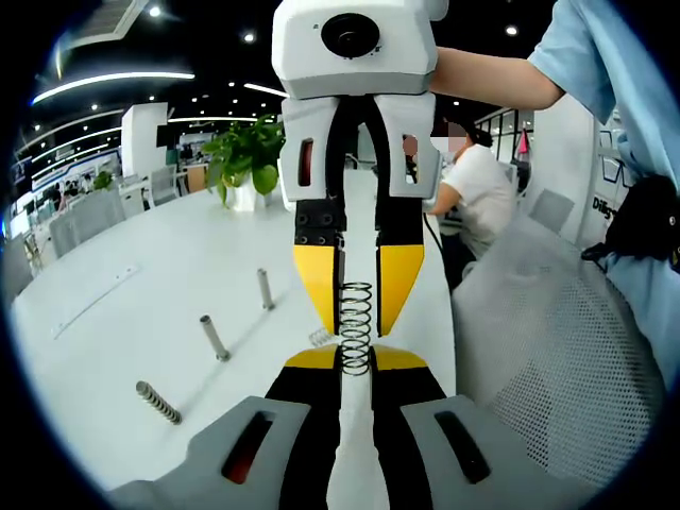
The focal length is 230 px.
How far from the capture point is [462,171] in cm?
70.1

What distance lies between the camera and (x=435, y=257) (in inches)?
16.76

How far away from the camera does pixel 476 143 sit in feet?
2.36

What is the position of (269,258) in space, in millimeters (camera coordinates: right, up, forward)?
(-147, -20, 397)

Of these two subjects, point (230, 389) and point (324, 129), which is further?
point (230, 389)

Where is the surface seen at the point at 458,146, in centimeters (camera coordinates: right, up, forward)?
(43.6, 40.7, 75.9)

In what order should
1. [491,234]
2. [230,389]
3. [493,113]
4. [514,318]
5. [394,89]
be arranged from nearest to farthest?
1. [394,89]
2. [230,389]
3. [514,318]
4. [491,234]
5. [493,113]

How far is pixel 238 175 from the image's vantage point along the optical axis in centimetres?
58.6

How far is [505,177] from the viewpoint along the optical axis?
0.73m

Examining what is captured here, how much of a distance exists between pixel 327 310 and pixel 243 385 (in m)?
0.15

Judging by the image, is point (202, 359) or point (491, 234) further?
point (491, 234)

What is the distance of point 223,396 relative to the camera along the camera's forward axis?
0.15 m

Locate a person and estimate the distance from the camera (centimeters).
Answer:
(468, 191), 70.5 centimeters

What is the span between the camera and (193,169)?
11.482 feet

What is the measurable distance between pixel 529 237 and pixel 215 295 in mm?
427

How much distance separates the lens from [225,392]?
15.7 cm

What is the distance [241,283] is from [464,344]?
32.9 centimetres

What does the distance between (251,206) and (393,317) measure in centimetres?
66.5
